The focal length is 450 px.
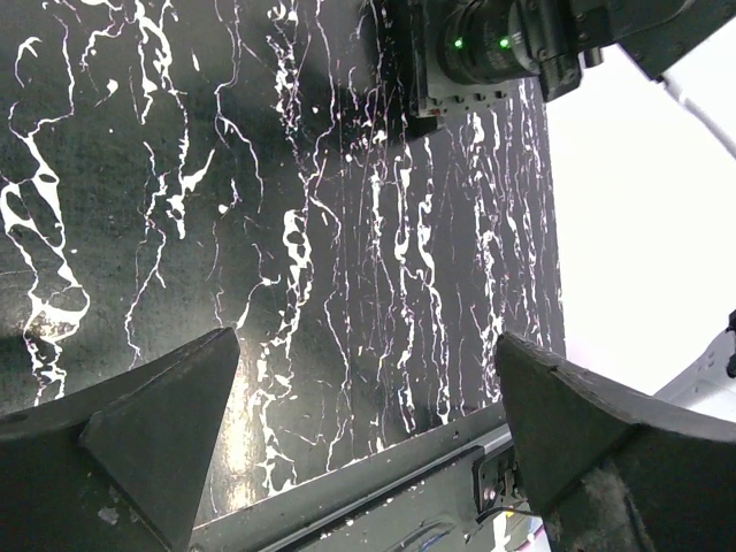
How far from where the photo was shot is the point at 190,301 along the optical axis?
0.897 feet

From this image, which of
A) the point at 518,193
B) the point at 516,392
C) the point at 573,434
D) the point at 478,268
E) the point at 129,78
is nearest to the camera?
the point at 573,434

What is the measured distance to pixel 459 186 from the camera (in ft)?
1.73

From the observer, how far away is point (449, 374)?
48.1cm

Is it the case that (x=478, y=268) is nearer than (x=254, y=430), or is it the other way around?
(x=254, y=430)

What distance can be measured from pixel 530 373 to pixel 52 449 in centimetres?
10.2

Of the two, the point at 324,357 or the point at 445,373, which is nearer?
the point at 324,357

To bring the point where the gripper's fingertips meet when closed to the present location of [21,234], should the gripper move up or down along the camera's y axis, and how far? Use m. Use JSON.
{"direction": "up", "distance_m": 0.041}

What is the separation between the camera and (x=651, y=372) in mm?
730

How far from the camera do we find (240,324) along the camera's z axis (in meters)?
0.30

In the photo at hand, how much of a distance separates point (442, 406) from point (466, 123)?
339 millimetres

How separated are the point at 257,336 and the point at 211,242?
70 millimetres

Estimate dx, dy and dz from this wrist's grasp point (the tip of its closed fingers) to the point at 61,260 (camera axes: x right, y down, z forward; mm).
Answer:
(-154, -29, 75)

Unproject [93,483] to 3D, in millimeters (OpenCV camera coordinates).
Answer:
(-46, 34, 74)

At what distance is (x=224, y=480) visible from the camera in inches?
11.05

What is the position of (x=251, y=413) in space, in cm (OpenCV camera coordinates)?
(-7.9, 8.9, 29.8)

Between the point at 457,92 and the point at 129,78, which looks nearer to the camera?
the point at 129,78

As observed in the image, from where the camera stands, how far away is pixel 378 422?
15.42 inches

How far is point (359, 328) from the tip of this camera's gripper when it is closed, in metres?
0.23

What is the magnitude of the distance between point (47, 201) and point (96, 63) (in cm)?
8.3

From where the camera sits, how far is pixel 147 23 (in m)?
0.27

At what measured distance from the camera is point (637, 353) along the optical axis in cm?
74.3

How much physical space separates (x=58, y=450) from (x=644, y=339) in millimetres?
841

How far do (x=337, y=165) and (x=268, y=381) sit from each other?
18.5 cm

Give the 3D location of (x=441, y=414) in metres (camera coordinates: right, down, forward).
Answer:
(0.074, 0.139, 0.464)

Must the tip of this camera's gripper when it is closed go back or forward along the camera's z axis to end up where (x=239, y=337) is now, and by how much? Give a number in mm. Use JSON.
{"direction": "forward", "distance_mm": 147}

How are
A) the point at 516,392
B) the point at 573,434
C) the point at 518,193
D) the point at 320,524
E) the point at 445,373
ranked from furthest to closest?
the point at 518,193, the point at 445,373, the point at 320,524, the point at 516,392, the point at 573,434
